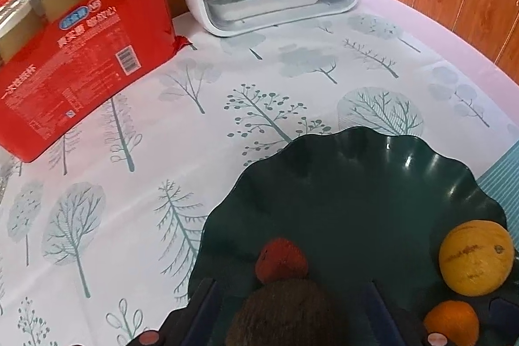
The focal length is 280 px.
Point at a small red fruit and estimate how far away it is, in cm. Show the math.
Location: (282, 259)
Endpoints: (255, 264), (304, 255)
Size in pixels = sqrt((304 - 255)**2 + (264 - 255)**2) = 50 px
Real size ~ 3.0 cm
Depth = focal length * real size / size in pixels = 280 * 3.0 / 50 = 16.8 cm
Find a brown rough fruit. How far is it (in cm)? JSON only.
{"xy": [287, 332], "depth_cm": 12.1}
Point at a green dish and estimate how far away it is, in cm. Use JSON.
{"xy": [362, 188], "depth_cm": 20.3}
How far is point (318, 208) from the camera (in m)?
0.198
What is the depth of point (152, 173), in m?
0.228
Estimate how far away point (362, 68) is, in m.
0.277
